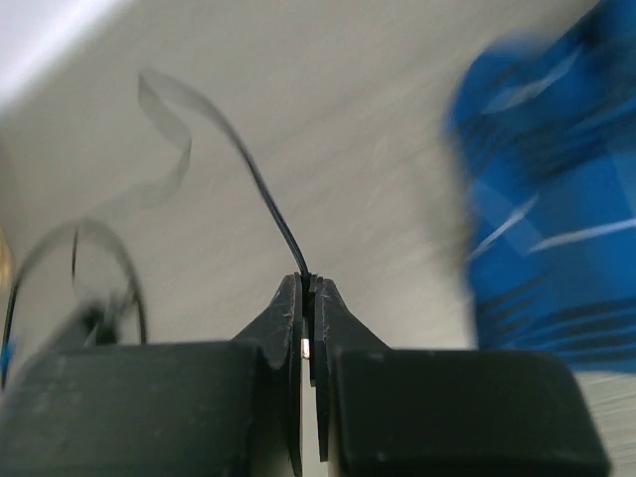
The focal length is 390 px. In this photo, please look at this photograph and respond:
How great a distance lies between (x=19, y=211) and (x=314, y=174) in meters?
0.471

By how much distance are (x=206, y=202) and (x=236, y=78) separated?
0.444 feet

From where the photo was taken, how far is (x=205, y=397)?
0.031 meters

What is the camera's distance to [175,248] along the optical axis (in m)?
0.443

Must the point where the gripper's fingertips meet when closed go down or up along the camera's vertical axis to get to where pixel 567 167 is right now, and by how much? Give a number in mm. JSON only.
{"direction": "up", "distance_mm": 65}

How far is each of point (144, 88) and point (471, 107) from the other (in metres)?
0.377

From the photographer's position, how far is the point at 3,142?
22.56 inches

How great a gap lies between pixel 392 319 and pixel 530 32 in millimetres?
257

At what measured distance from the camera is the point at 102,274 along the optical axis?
0.491 meters

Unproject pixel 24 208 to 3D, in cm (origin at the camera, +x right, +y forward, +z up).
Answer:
(-42.6, 55.5, 4.3)

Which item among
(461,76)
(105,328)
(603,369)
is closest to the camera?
(603,369)

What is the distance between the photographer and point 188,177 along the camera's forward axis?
43.4 cm

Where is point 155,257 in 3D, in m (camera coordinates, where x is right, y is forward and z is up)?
(-0.192, 0.455, -0.023)

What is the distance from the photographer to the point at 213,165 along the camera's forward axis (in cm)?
42.0

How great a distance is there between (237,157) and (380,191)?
0.159m

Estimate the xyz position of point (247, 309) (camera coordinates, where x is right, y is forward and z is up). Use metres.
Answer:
(-0.074, 0.405, -0.074)

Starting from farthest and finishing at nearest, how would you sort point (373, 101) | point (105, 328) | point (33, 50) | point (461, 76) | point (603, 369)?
1. point (33, 50)
2. point (105, 328)
3. point (373, 101)
4. point (461, 76)
5. point (603, 369)

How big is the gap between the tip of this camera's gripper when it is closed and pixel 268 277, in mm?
250

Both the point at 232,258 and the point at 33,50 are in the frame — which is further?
the point at 33,50

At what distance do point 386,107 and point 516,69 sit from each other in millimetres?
117

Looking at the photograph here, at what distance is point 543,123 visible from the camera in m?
0.260

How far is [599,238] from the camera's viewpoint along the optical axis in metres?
0.248

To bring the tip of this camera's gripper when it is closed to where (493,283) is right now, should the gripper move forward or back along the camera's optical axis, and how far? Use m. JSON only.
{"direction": "forward", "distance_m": 0.118}

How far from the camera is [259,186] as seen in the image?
39.7cm

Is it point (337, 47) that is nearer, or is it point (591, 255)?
point (591, 255)

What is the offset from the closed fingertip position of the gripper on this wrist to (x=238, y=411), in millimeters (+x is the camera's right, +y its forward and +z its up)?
(-4, -115, 3)

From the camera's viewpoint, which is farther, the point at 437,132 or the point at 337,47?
the point at 337,47
